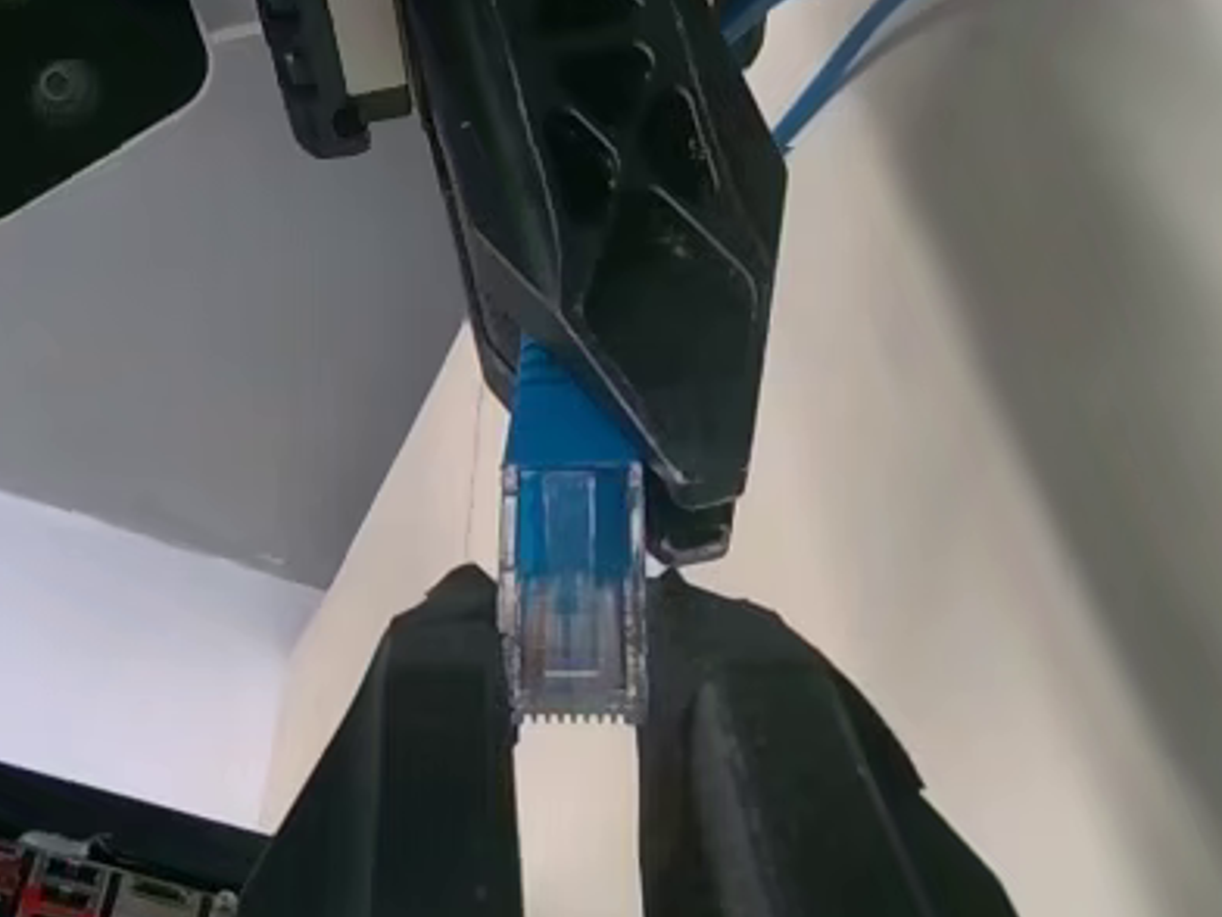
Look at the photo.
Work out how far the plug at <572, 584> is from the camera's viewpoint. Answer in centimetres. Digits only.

9.1

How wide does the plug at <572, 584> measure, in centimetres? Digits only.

1.0

